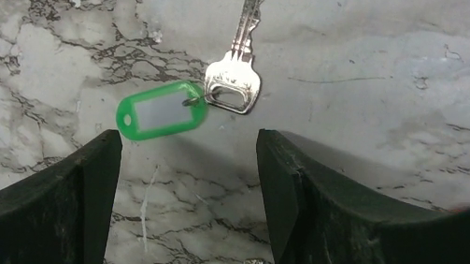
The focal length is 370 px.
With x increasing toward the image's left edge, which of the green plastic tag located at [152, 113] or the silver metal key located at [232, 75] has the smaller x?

the silver metal key

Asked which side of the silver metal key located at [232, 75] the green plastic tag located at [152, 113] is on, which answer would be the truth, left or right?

left

